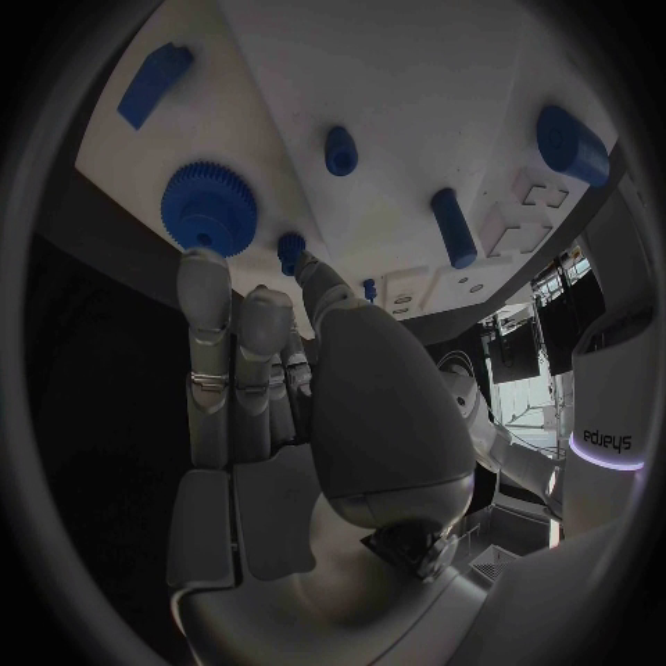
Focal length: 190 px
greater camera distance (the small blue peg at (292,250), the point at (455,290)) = point at (455,290)
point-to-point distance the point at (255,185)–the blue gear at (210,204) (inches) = 1.1
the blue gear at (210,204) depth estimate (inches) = 3.1
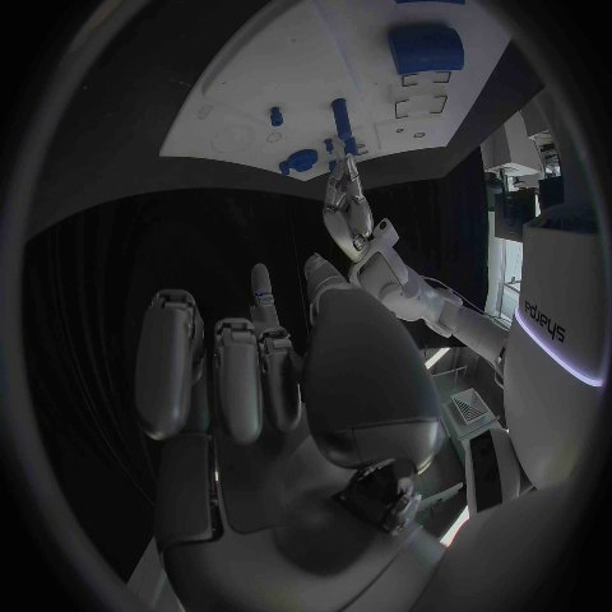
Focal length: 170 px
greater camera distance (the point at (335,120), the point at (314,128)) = point at (314,128)
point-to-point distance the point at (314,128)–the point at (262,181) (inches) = 8.9
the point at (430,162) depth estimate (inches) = 14.1
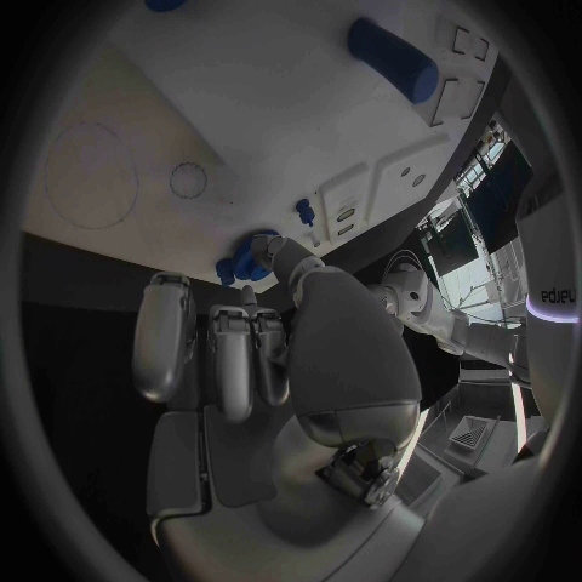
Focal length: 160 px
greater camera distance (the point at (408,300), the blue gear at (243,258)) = point at (408,300)
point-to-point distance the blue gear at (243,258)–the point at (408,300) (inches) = 11.8
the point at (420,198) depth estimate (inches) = 8.9
